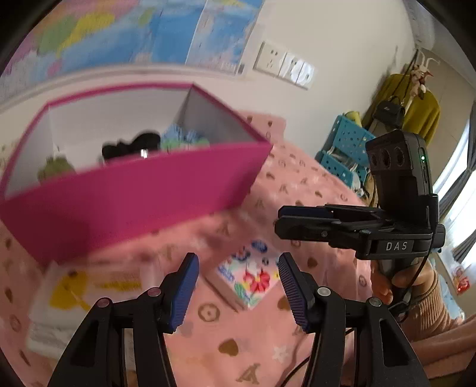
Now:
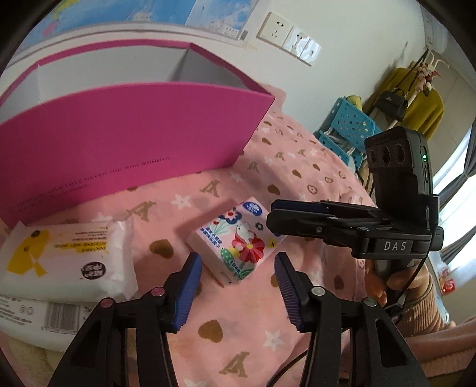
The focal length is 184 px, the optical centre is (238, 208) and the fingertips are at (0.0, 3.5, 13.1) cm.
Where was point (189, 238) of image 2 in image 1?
[208, 276]
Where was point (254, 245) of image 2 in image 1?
[261, 277]
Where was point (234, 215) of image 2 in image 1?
[244, 254]
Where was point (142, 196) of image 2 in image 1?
[164, 240]
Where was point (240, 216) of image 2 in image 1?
[249, 254]
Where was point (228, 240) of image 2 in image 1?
[239, 276]
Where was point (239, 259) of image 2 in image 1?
[249, 290]
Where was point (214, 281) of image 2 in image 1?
[230, 308]
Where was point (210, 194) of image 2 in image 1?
[223, 235]
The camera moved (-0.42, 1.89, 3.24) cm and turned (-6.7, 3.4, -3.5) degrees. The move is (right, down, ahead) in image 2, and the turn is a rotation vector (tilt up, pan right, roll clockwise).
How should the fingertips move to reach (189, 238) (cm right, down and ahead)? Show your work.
Same point in image 1: (208, 276)
Lens distortion: too large to triangulate
Estimated depth: about 14.3 cm
Right of the camera: about -4.0 cm
Down from the camera: about 2.4 cm
Offset = (right, down, depth) - fingertips = (-4.0, 2.4, 14.3) - (0.0, 3.5, 13.1) = (-4.0, -1.1, 1.2) cm
Would closing now pinch that exact spot? no
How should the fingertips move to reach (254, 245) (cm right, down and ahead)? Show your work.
Same point in image 1: (261, 277)
Lens distortion: small
Corrected for the turn = (261, 277) rotated by (6.7, -3.4, 3.5) degrees = (246, 254)
Shift in y = 254 - 245 = 9 px, too small to triangulate
Estimated depth: about 14.4 cm
Right of the camera = (x - centre x) * depth / focal length = (254 - 238) * 14.4 / 184 = 1.3 cm
Down from the camera = (y - centre y) * depth / focal length = (245 - 208) * 14.4 / 184 = 2.9 cm
Offset = (right, down, depth) - fingertips = (1.3, 2.9, 14.4) - (0.0, 3.5, 13.1) = (1.3, -0.6, 1.3) cm
Would closing now pinch that exact spot? maybe
